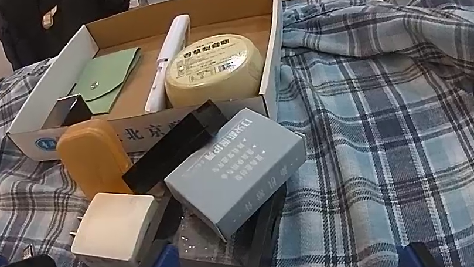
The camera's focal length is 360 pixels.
To centre the plaid cloth seen at (448, 136) in the photo, should the plaid cloth seen at (448, 136) be slid right or left, as seen from the camera?
left
In the picture, is moving to the plaid cloth seen at (448, 136) from the centre a move away from or towards the right edge?
towards
